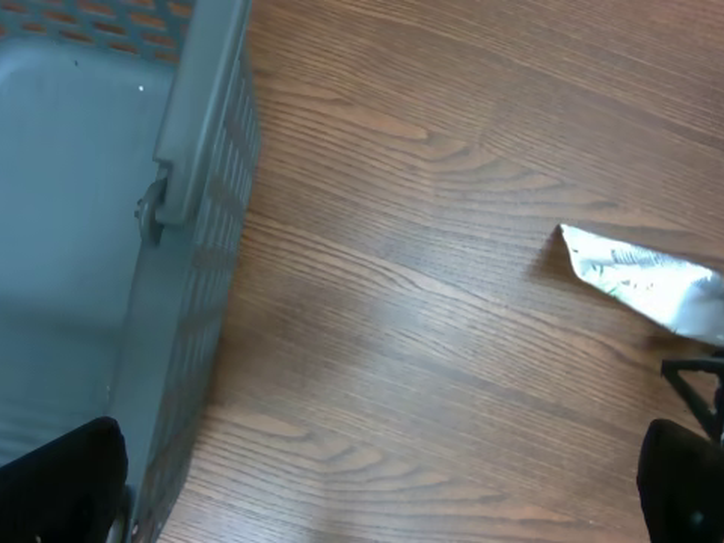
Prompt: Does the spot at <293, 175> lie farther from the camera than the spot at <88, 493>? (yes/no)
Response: yes

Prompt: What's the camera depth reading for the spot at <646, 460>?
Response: approximately 8.5 cm

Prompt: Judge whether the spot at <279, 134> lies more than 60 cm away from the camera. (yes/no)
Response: no

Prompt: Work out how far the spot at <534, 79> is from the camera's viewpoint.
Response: approximately 44.4 cm

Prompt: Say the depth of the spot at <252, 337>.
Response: approximately 42.6 cm

